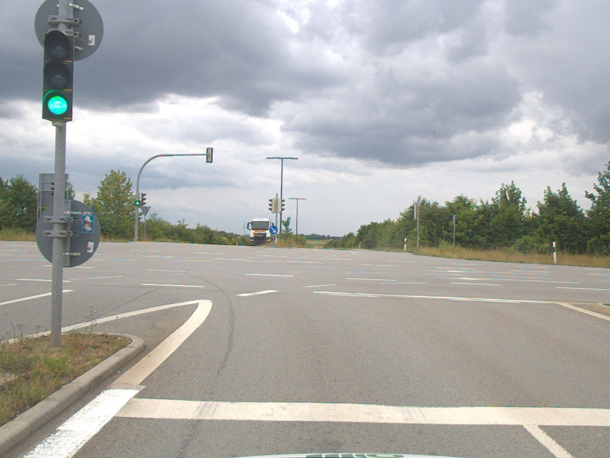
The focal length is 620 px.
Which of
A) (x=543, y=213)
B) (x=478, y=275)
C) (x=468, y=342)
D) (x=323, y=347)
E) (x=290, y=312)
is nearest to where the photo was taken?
(x=323, y=347)

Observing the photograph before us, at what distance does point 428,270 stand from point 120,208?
111 ft

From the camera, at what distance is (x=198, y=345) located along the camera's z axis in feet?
25.4

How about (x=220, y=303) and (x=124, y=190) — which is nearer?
(x=220, y=303)

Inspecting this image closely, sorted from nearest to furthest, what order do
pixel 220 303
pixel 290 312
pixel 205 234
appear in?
pixel 290 312, pixel 220 303, pixel 205 234

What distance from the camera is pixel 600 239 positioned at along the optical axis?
41104 mm

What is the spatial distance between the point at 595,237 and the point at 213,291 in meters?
35.1

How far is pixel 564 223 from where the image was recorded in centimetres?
4312

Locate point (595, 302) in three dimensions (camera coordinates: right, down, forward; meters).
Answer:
(6.44, 1.56, 13.49)

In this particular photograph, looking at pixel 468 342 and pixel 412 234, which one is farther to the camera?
pixel 412 234

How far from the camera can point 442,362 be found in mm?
7163

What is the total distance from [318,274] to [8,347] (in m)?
12.7

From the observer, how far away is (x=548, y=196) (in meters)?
45.3

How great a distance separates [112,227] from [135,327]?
40.1m

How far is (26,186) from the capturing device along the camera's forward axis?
1816 inches

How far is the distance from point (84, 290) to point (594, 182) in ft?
132

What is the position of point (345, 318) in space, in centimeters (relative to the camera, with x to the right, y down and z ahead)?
(68, 143, 1029)

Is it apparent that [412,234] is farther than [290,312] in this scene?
Yes

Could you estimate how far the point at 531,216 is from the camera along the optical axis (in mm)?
45590

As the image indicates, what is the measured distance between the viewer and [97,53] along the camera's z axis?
7324mm

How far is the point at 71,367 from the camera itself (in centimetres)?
597

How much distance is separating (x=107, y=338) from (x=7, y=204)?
41.7 m

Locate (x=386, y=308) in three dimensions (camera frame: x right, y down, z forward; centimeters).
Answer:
(153, 144, 1160)
